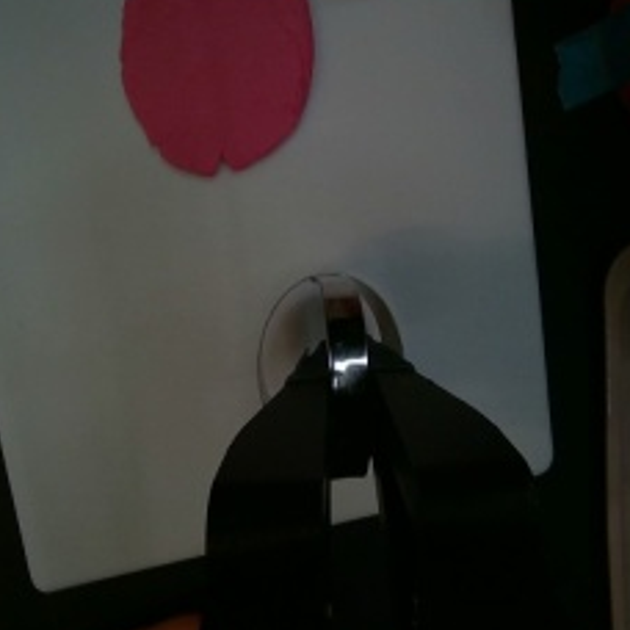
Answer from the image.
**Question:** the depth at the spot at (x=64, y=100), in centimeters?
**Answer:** Around 19.1 cm.

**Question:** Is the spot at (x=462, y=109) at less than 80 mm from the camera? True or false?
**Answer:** False

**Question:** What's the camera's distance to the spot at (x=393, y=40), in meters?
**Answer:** 0.187 m from the camera.

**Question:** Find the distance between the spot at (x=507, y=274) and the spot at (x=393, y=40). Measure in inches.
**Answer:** It's about 3.7 in.

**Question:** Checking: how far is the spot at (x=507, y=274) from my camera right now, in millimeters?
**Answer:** Somewhere near 197 mm.

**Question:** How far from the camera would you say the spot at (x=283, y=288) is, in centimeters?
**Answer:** Somewhere near 19.7 cm.

